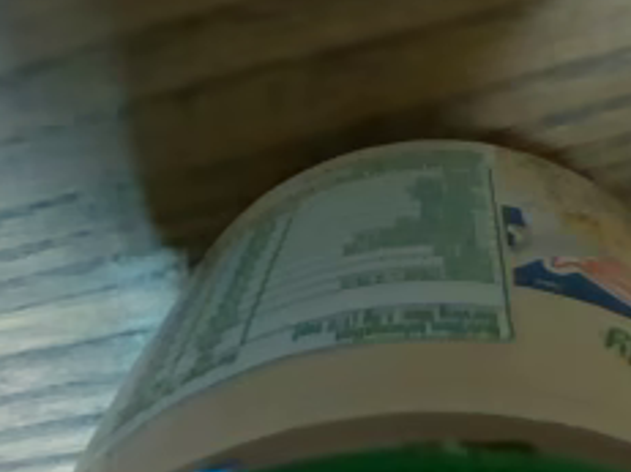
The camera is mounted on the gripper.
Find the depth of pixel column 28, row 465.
~5.4 inches.

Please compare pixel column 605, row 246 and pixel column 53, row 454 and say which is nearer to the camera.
Pixel column 605, row 246.

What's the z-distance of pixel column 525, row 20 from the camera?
~3.8 inches.

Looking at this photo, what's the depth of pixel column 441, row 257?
~3.1 inches.

